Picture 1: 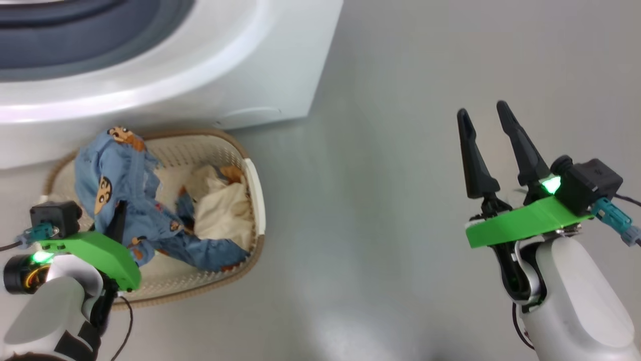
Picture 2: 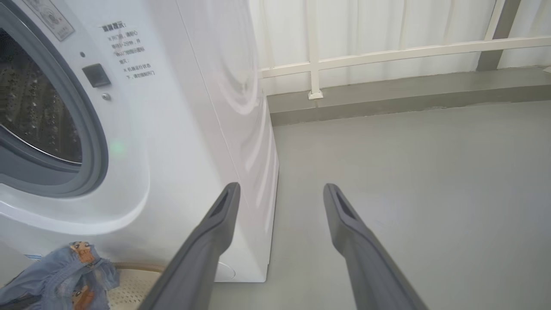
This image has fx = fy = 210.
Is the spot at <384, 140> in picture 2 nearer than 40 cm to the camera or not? No.
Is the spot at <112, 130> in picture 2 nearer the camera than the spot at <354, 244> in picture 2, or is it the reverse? The spot at <354, 244> in picture 2 is closer.
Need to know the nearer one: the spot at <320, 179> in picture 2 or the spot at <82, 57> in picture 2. The spot at <82, 57> in picture 2 is closer to the camera.
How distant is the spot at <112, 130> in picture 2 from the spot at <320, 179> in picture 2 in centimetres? Around 60.0 cm.
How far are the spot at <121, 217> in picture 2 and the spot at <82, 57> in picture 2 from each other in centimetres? The distance is about 26.6 cm.
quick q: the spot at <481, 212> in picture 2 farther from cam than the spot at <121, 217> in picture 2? Yes.
